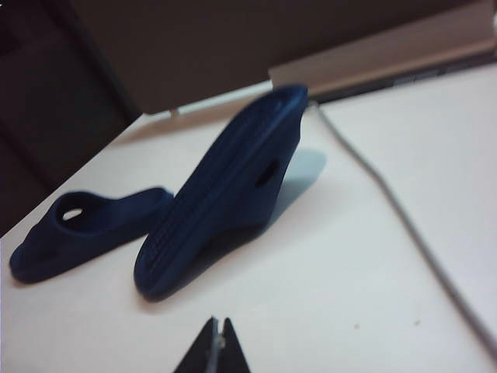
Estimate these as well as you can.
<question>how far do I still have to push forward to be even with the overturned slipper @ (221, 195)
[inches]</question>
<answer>8.9</answer>
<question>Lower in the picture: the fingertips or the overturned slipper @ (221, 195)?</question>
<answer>the fingertips</answer>
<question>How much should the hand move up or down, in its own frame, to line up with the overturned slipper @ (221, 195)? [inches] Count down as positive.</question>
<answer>4.2</answer>
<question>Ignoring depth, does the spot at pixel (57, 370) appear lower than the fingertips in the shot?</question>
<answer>yes</answer>
